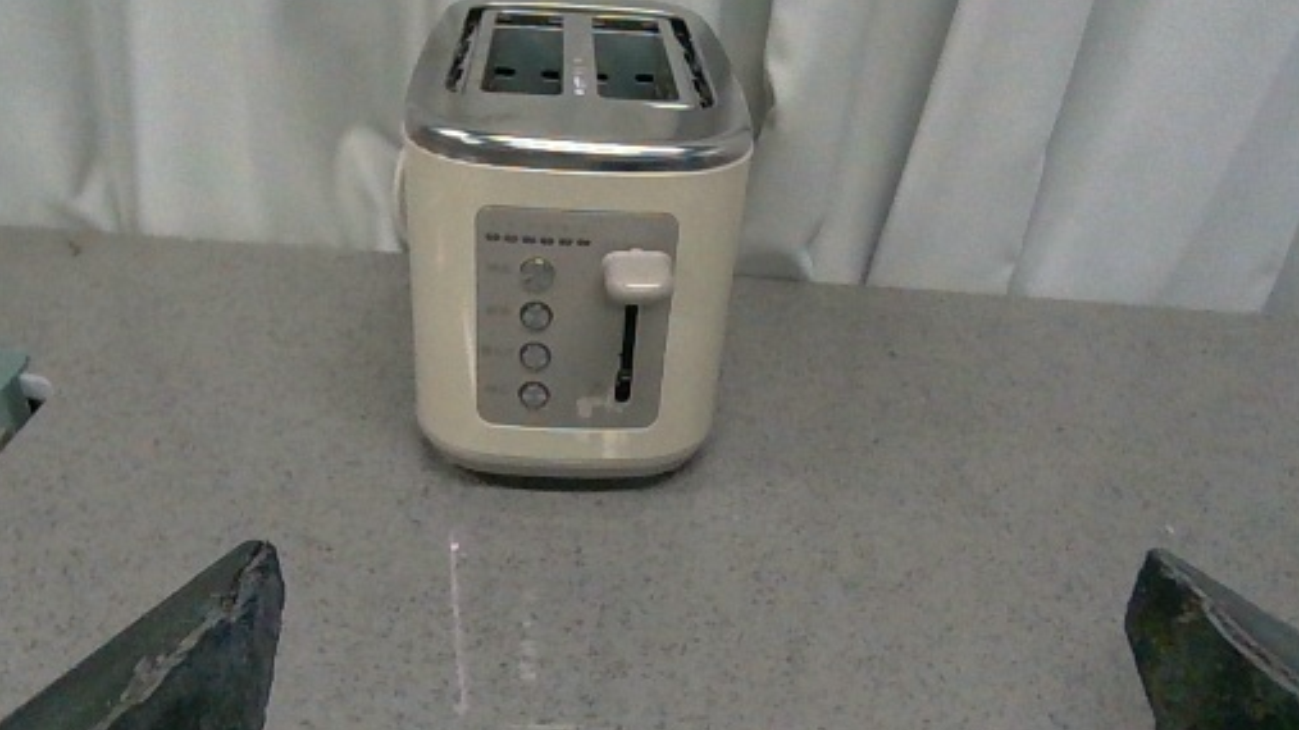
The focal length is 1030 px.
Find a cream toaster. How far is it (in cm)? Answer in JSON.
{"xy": [616, 352], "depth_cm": 45.6}
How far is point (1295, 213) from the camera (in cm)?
68.8
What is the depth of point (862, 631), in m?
0.44
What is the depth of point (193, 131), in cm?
68.5
